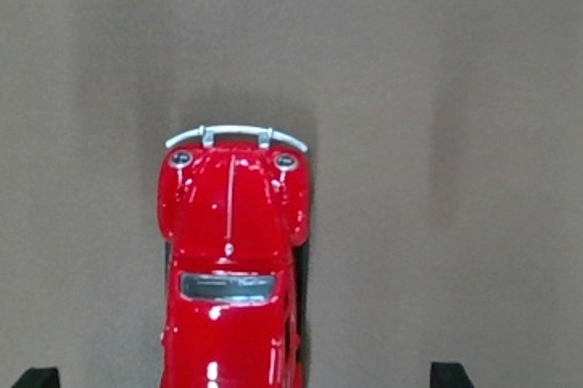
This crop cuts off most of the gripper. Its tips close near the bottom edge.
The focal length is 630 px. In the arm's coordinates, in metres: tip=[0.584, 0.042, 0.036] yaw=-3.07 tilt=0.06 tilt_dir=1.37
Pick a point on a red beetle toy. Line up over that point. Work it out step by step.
Red beetle toy: pixel (229, 303)
Spot straight below the gripper: (251, 361)
Gap right in the image ≈ -0.006 m
Gap up in the image ≈ 0.016 m
Image right, in the arm's axes = (cos(yaw), sin(yaw)) = (cos(-3.07), sin(-3.07)) = (-0.997, -0.072)
Image up, in the arm's axes = (-sin(yaw), cos(yaw)) = (0.072, -0.997)
Move = gap right × image right + gap up × image up = -0.006 × (-0.997, -0.072) + 0.016 × (0.072, -0.997) = (0.007, -0.016) m
Goal = tip + move = (0.584, 0.042) + (0.007, -0.016) = (0.591, 0.026) m
Distance to move = √(0.007² + (-0.016)²) = 0.017 m
Lined up before moving (within 0.02 m)? 0.017 < 0.02, so yes
